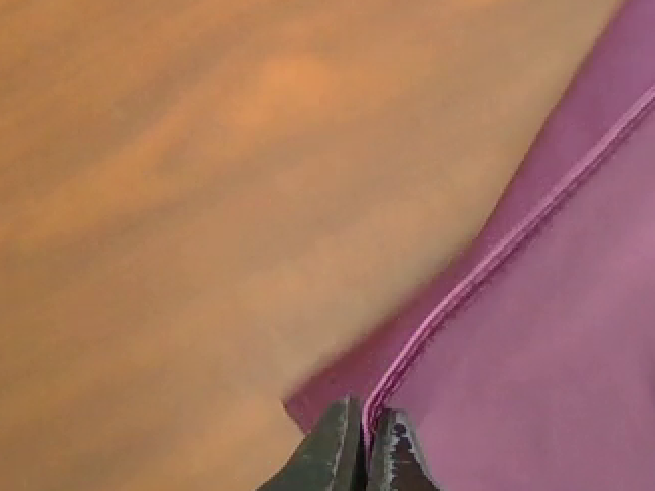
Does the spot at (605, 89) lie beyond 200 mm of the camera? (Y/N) Y
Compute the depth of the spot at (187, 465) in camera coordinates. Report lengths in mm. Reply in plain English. The depth is 298 mm.
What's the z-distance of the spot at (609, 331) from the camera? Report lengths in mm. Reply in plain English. 265 mm, roughly.
